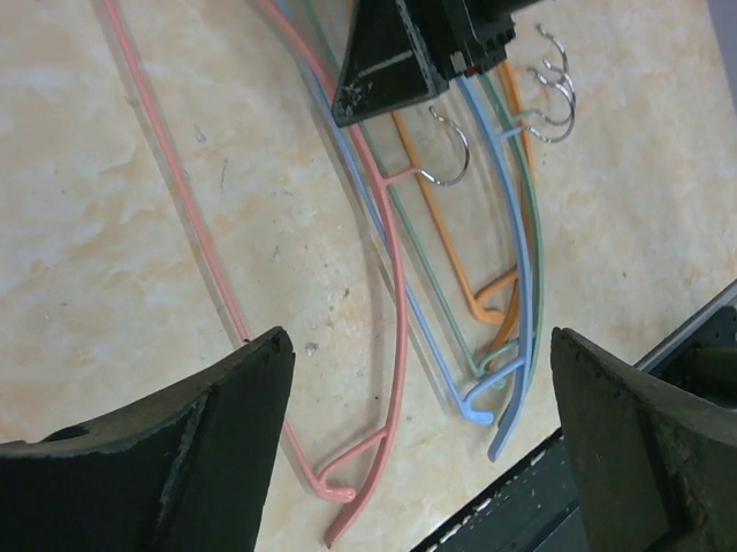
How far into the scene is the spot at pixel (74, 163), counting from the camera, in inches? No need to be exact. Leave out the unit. 11
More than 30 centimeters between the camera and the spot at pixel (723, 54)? Yes.
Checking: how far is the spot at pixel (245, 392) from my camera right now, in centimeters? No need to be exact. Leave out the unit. 11
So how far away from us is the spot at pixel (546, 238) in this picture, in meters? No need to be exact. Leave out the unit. 0.42
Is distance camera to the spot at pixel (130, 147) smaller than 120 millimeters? No.
